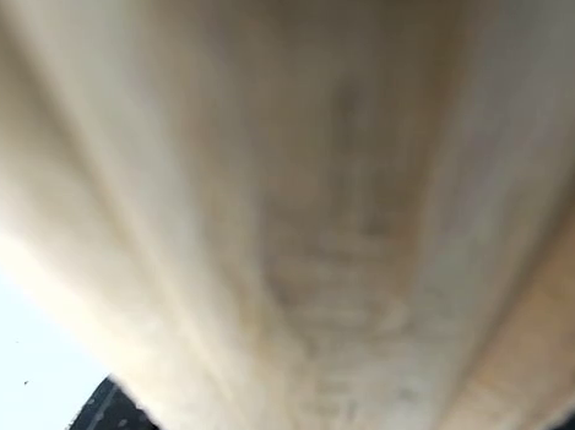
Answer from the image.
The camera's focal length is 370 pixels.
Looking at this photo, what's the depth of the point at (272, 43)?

0.057m

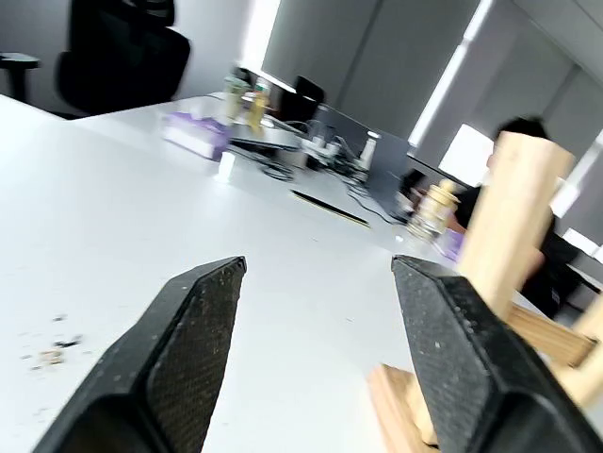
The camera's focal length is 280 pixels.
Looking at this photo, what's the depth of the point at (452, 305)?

0.065m

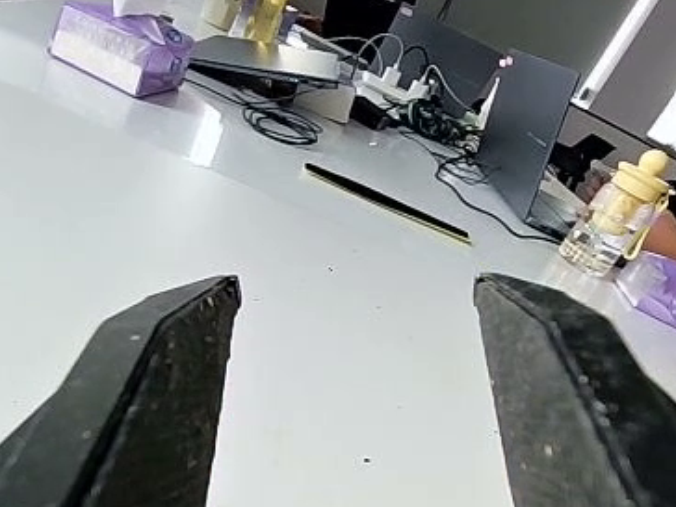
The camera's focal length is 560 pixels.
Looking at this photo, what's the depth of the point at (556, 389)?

0.066m

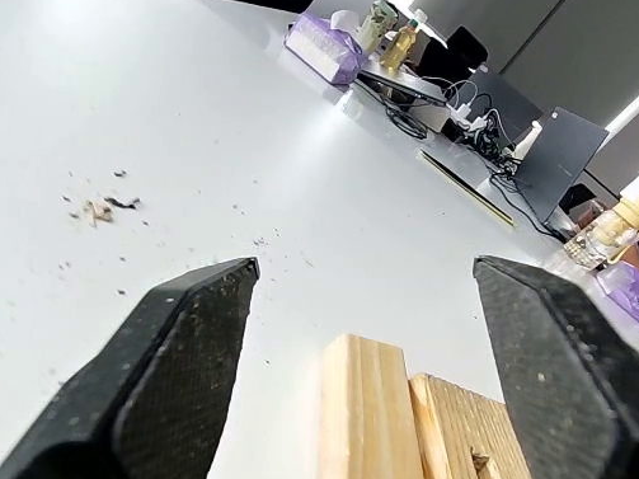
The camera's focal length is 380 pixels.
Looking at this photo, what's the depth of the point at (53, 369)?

0.119m

